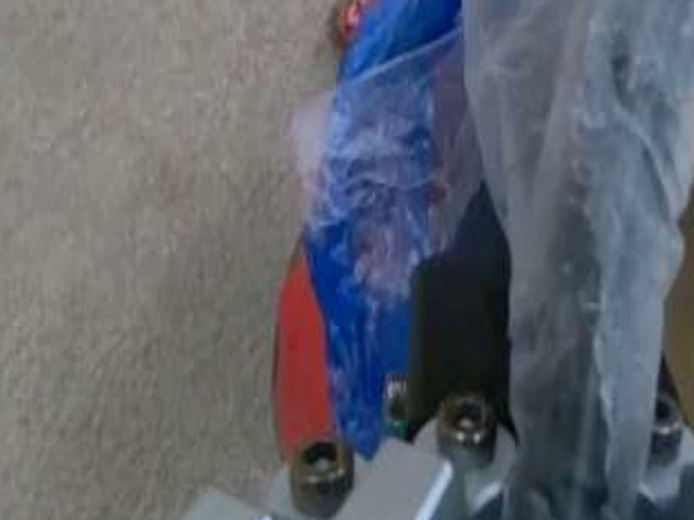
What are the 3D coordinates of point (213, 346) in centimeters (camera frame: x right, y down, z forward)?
(-6.6, 3.3, 38.3)

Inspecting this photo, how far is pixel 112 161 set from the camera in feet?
1.188

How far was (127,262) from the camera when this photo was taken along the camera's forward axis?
0.363m

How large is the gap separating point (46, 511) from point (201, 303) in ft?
0.322

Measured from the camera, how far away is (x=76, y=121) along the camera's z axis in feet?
1.161

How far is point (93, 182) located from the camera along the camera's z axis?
0.357 m

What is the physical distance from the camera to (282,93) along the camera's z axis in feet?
1.352

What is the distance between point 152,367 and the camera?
0.366 meters

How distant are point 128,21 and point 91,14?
1.7 centimetres

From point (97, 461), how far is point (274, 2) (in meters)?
0.199

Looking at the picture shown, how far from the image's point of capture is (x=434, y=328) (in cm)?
11.5

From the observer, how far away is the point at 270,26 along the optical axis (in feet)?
1.332

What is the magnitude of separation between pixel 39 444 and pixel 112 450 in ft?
0.102

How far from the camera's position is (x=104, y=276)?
0.357 m

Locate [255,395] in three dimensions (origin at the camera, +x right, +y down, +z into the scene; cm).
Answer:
(-4.7, 5.3, 39.4)

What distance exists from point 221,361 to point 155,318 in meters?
0.037

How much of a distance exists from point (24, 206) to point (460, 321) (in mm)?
278

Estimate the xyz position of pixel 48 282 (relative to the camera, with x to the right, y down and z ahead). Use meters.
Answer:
(-0.132, 0.007, 0.344)
